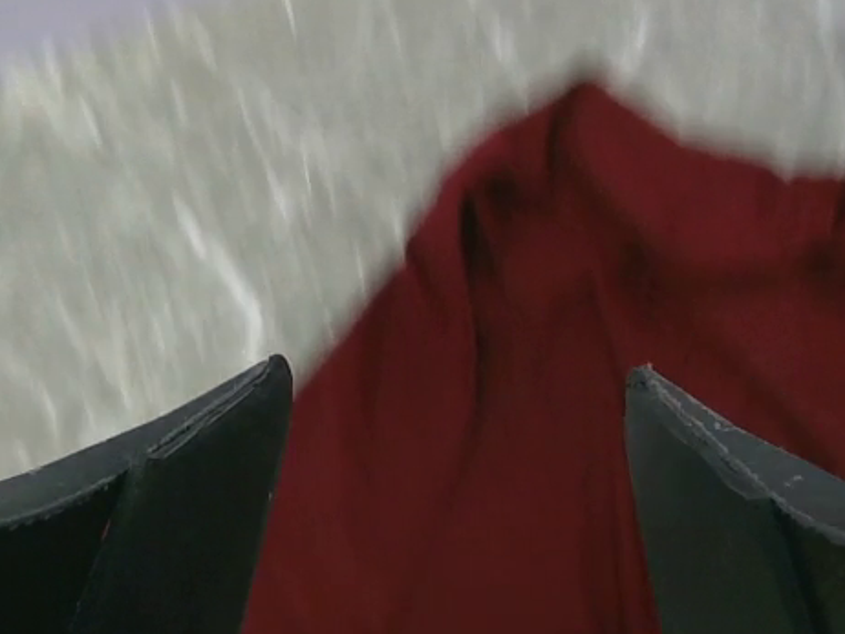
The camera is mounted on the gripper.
> The red cloth @ [452, 583] sits on which side of the fingers, left or right?
left
> How far ahead of your fingertips is the red cloth @ [452, 583], counting only the way the gripper faces?
4.3 centimeters
